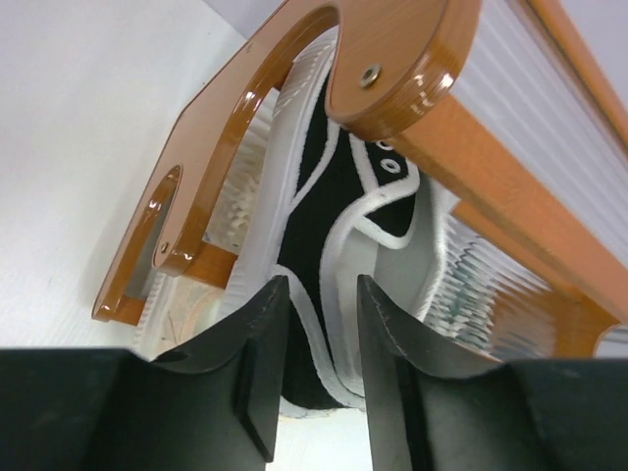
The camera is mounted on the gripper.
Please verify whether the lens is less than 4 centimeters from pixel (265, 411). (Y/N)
N

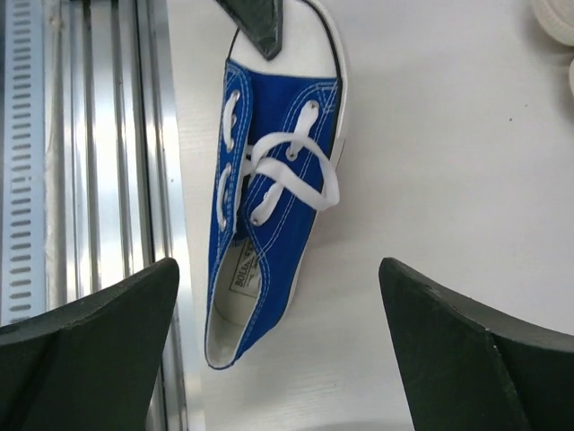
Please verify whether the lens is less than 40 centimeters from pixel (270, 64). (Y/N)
Y

